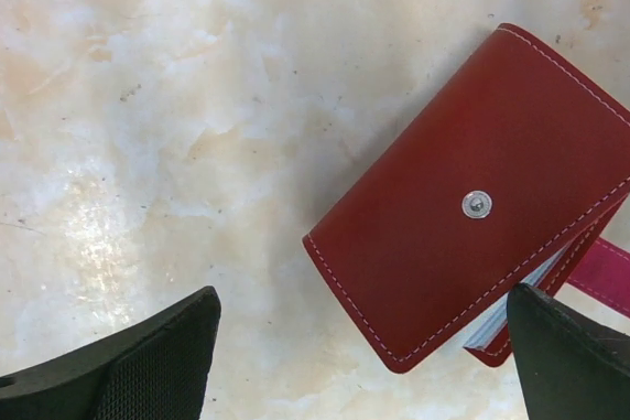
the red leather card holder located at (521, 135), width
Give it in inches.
About 4.1 inches, judging by the image.
